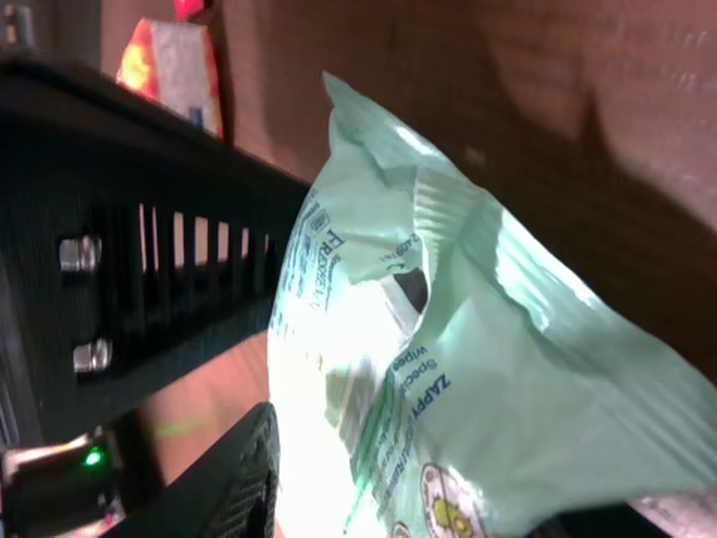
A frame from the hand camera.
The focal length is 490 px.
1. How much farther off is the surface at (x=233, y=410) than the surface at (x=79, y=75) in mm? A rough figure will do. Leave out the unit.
128
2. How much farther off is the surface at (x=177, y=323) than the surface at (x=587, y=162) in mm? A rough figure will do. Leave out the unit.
24
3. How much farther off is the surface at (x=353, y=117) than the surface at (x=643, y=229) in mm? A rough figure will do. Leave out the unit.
31
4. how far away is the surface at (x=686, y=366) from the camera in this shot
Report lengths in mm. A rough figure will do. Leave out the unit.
65
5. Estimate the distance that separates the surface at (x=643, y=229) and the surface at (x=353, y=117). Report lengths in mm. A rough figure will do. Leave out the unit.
59
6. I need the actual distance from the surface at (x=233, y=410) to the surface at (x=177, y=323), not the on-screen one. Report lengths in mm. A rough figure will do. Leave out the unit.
138
